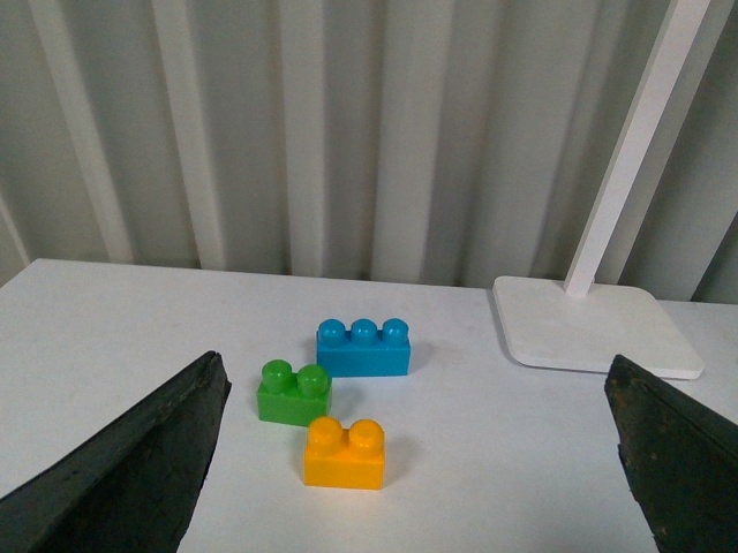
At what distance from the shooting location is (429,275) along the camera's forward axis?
0.696 metres

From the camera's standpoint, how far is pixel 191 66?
1.767 ft

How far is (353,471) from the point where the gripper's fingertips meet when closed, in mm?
299

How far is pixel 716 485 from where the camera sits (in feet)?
0.231

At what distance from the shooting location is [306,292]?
64.3cm

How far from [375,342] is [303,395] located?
0.099m

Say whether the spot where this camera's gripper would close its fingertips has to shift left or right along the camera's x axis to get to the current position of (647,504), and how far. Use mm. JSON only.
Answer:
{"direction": "right", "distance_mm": 42}

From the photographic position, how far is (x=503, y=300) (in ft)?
1.995

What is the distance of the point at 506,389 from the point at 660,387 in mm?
428

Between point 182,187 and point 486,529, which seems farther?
point 182,187

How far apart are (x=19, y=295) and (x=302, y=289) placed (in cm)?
36.2

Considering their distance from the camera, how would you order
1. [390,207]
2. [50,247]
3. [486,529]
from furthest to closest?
[50,247]
[390,207]
[486,529]

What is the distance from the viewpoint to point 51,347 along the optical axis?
51.1 centimetres

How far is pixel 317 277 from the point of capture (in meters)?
0.694

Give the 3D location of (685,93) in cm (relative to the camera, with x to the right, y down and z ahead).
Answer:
(37.8, -22.5, 54.1)

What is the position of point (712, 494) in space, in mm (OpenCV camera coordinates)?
(54, 33, 71)

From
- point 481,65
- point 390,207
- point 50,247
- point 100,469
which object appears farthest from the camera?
point 50,247

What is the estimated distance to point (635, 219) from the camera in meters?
0.613

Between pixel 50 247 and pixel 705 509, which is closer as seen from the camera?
pixel 705 509

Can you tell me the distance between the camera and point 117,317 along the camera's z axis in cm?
56.3

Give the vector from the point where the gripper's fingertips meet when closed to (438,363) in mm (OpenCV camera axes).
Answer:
(70, 73, 420)

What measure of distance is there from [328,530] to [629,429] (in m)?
0.319

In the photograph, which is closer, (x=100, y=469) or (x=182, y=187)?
(x=100, y=469)

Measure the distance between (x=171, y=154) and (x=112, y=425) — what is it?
0.632 meters

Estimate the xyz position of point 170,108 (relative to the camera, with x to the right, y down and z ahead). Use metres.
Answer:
(-0.254, -0.225, 0.589)

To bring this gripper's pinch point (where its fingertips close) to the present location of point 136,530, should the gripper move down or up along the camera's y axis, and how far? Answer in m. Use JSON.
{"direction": "down", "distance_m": 0.019}

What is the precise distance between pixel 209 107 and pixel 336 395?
38.8cm
